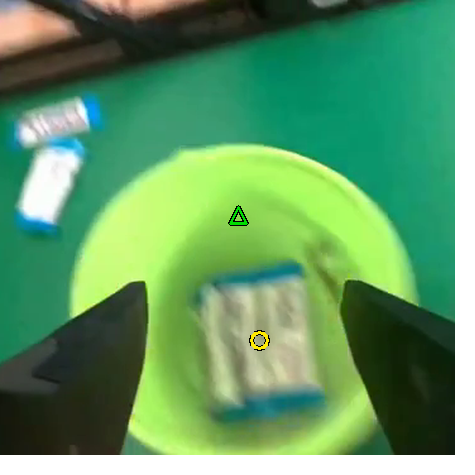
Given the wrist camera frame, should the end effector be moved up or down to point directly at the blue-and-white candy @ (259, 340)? down
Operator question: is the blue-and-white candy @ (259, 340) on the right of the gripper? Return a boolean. true
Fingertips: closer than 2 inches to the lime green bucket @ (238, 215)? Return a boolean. false
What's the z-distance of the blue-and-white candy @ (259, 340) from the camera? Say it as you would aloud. ten inches
